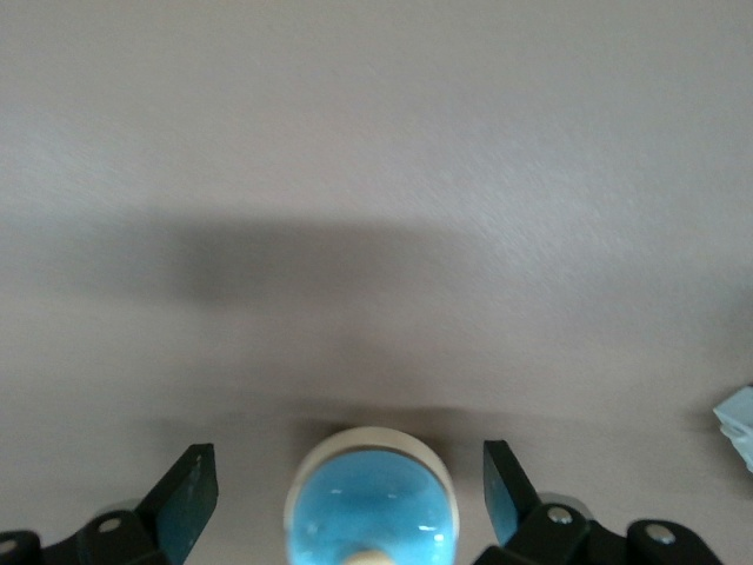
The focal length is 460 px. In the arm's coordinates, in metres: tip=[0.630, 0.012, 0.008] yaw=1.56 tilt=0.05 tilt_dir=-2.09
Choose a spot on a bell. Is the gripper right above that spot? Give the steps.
Bell: at (366, 499)
Spot straight below the gripper: (349, 450)
Error right in the picture ≈ 0.007 m
Error up in the picture ≈ -0.006 m
Picture right, in the arm's axes = (cos(yaw), sin(yaw)) = (cos(1.56), sin(1.56)) = (0.011, 1.000)
Picture up, in the arm's axes = (-sin(yaw), cos(yaw)) = (-1.000, 0.011)
Move = error right * picture right + error up * picture up = 0.007 * (0.011, 1.000) + (-0.006) * (-1.000, 0.011) = (0.006, 0.007) m
New position = tip + move = (0.630, 0.012) + (0.006, 0.007) = (0.636, 0.019) m
Distance to move = sqrt(0.006^2 + 0.007^2) = 0.009 m
Lined up (within 0.02 m)? 0.009 < 0.02, so yes
